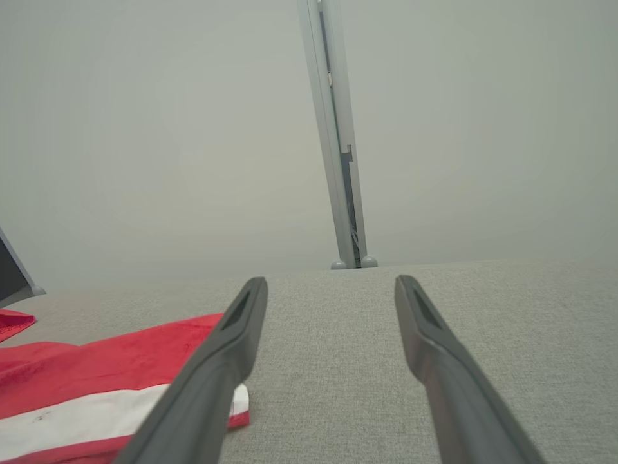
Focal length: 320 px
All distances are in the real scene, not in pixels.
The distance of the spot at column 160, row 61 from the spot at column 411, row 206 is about 59.7 centimetres.
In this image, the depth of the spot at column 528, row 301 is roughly 31.5 centimetres.
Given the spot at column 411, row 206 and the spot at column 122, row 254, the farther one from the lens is the spot at column 122, row 254.
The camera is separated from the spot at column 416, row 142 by 62.6 centimetres.
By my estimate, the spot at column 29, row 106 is 73.9 centimetres from the camera.
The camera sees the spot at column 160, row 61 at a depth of 64.4 centimetres.
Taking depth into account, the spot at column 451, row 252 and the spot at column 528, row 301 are 40.7 centimetres apart.
